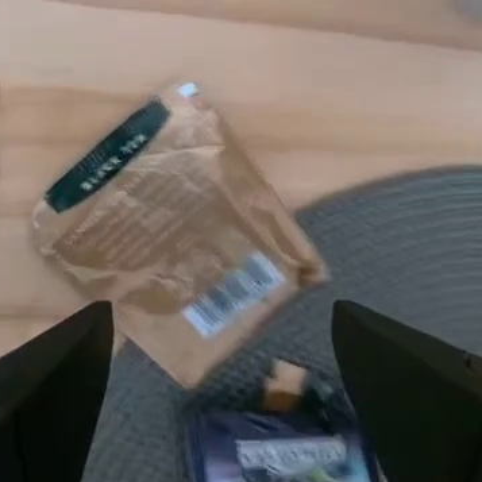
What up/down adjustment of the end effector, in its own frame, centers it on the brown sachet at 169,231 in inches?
up: 0.6 inches

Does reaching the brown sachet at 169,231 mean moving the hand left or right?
left

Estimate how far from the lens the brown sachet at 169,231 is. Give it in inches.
5.2 inches

